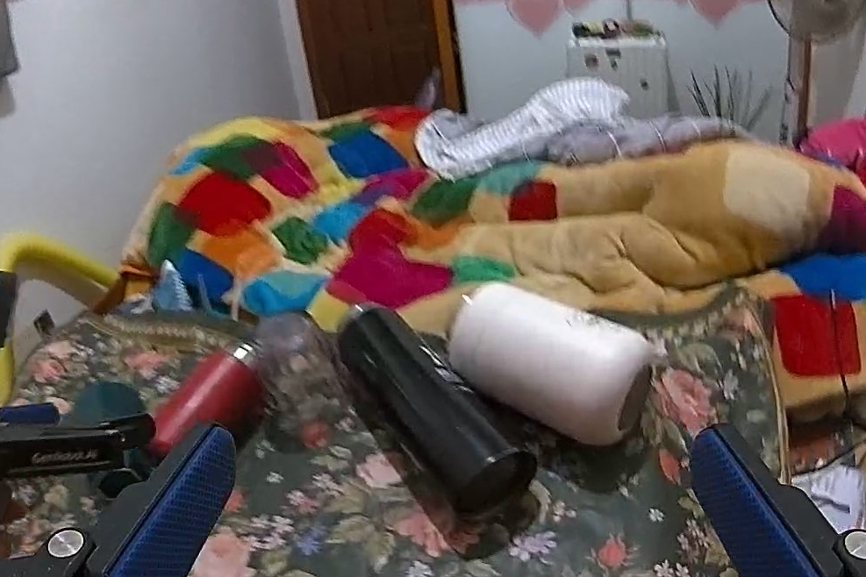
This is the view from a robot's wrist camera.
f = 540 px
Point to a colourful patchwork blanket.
(475, 216)
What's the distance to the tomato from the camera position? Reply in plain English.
I can't spot any tomato.
